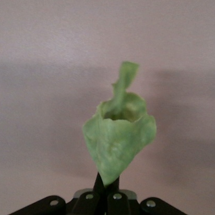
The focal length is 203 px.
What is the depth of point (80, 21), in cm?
24.0
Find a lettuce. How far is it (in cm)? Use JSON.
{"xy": [119, 135], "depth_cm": 12.6}
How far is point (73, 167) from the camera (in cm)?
28.3
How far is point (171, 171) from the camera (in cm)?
26.3
